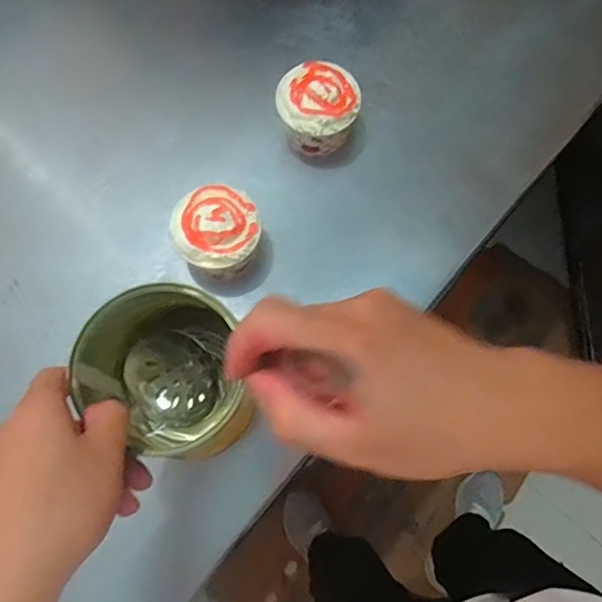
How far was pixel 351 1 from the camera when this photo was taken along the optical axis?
2.010 ft

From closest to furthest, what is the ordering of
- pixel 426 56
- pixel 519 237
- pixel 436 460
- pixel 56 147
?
1. pixel 436 460
2. pixel 426 56
3. pixel 56 147
4. pixel 519 237

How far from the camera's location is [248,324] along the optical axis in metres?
0.220

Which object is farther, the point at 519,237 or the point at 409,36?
the point at 519,237

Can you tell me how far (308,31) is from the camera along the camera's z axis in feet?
1.963

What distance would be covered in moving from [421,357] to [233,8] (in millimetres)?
549

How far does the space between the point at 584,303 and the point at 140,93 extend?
1.091m

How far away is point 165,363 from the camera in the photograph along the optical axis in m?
0.399

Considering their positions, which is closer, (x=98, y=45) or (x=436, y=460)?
(x=436, y=460)

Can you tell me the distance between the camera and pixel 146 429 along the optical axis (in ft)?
1.293

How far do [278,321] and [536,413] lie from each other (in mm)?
113

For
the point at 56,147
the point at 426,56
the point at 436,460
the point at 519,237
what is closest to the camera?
the point at 436,460

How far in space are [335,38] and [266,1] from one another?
0.090 m

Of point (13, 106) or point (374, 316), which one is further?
point (13, 106)

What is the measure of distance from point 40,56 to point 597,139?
94.2 centimetres

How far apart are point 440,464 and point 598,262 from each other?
3.776ft

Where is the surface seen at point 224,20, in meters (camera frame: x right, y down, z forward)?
(-0.088, -0.322, 0.619)

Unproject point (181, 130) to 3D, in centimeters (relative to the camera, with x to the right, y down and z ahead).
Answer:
(-14.7, -20.9, 66.1)

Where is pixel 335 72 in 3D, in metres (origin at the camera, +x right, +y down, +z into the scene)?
(0.033, -0.221, 0.520)

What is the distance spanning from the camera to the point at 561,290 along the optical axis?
1.322 meters

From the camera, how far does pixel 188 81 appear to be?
64.7 cm

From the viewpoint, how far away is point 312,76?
515 mm

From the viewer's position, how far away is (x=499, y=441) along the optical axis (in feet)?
0.704
